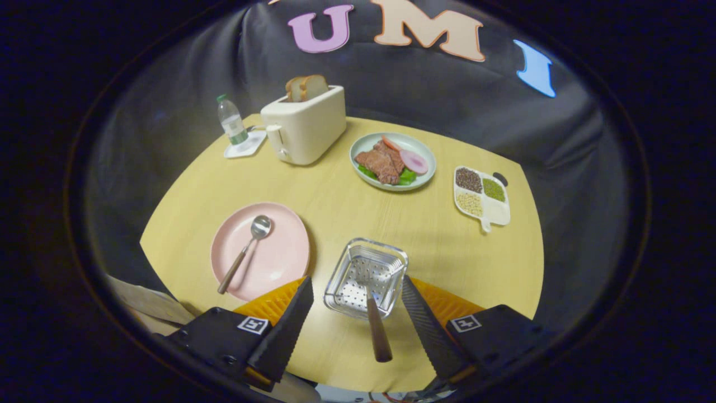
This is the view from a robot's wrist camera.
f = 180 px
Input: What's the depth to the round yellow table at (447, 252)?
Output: 306 mm
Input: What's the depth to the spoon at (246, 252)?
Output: 273 mm
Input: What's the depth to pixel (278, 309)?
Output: 85 mm
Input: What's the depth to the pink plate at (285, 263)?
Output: 283 mm
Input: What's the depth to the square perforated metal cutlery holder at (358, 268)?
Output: 273 mm
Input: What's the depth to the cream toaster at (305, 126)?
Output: 325 mm
